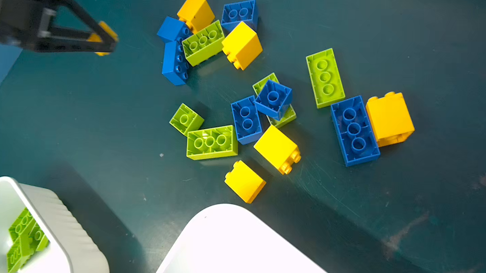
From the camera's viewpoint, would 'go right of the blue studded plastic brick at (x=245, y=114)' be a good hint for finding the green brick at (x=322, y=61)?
yes
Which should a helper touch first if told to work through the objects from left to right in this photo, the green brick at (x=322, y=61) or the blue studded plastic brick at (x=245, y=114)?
the blue studded plastic brick
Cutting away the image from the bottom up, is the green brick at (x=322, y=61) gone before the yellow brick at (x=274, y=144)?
no
